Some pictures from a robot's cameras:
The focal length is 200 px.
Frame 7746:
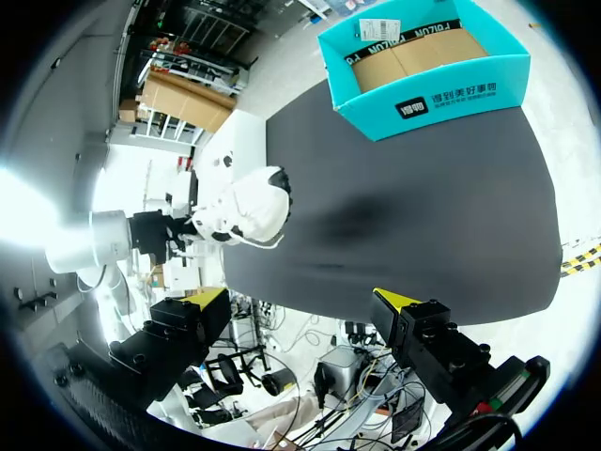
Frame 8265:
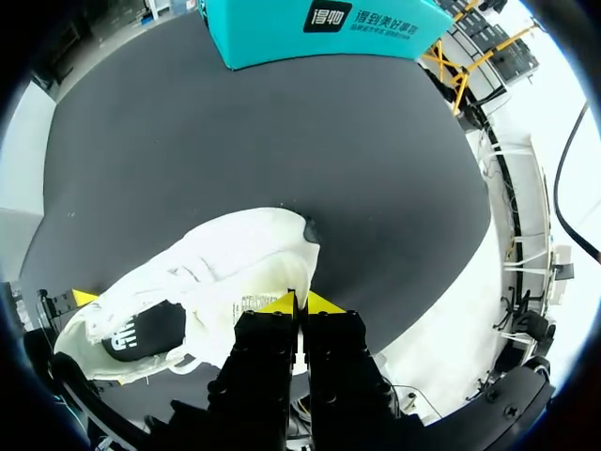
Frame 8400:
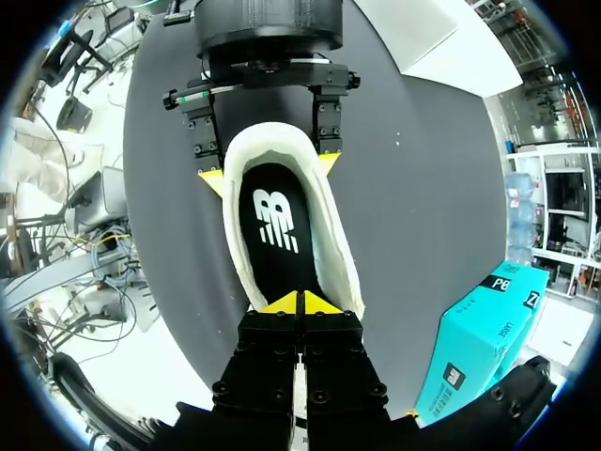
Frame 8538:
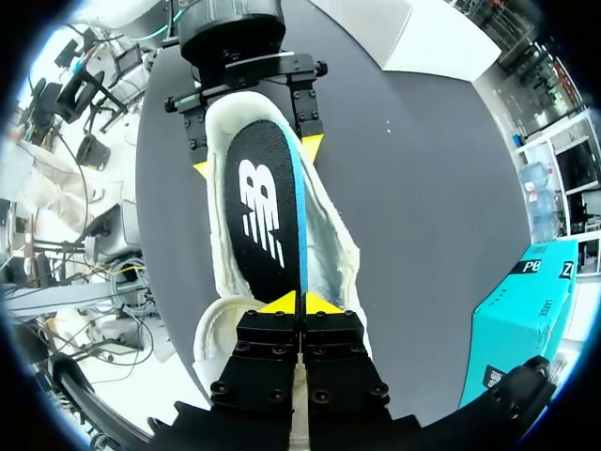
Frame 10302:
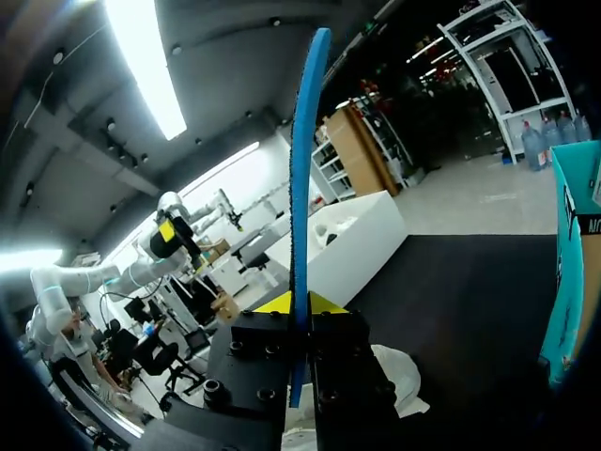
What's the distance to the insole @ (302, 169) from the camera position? 7.5 cm
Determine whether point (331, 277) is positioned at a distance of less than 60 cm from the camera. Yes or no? Yes
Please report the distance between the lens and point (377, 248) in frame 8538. 20.3 cm
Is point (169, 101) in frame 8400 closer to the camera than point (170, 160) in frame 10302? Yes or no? Yes
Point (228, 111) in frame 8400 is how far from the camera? 18.5 cm
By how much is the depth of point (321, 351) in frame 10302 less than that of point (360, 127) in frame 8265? 15.4 cm
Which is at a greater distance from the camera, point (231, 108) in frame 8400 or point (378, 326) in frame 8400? Point (378, 326) in frame 8400
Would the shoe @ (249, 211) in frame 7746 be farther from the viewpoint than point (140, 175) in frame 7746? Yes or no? No
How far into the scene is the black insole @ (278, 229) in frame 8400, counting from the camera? 16.8 cm
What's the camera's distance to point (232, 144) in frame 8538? 12.4 cm
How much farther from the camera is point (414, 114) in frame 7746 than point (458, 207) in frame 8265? 3.8 cm
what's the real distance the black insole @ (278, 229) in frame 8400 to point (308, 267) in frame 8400 4.2 cm
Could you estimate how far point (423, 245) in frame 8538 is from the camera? 20.5 cm
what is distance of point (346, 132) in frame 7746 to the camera 46.9 cm
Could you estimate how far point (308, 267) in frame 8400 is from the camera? 17.3 cm
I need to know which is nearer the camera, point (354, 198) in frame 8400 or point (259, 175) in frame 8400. Point (259, 175) in frame 8400
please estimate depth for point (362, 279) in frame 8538 19.8 cm
